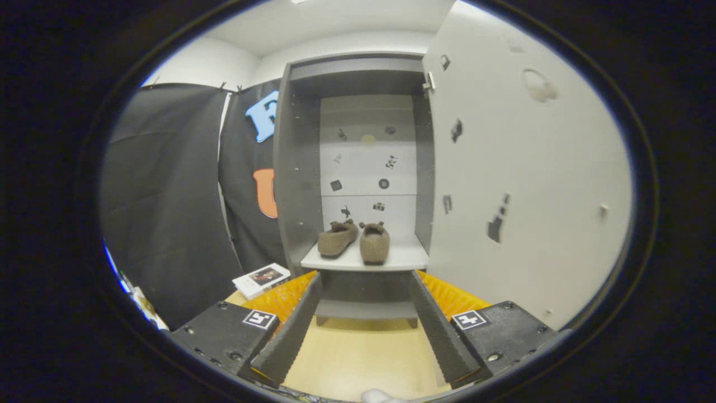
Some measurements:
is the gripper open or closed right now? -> The gripper is open.
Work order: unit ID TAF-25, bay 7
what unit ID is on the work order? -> TAF-25
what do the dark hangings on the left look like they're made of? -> Black fabric
Checking: how far is the shoe cabinet at x=296, y=184 from my camera right now in inches? -> approximately 18.4 inches
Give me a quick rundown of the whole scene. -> A gray cabinet stands with its white door swung open to the right, and a pair of brown shoes sits on a white shelf inside. Black curtains with large colored letters hang to the left, and a book lies near the cabinet. Two gripper fingers reach in from the bottom of the view.
